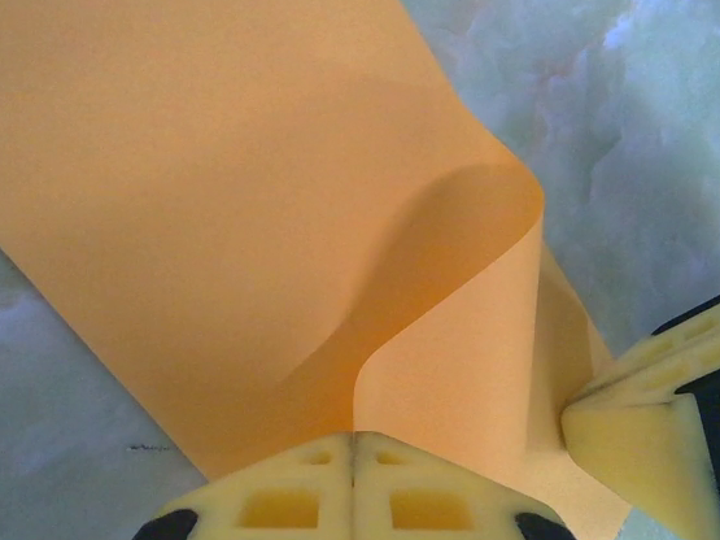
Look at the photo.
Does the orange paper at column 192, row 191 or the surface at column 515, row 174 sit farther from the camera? The surface at column 515, row 174
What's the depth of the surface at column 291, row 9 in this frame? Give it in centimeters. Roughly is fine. Around 11 cm
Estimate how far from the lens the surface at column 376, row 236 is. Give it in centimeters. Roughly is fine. Around 11 cm
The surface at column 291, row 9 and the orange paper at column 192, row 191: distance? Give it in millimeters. Around 45 mm
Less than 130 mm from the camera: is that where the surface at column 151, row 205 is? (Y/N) Y
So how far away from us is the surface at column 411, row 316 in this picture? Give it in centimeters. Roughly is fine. Around 11 cm
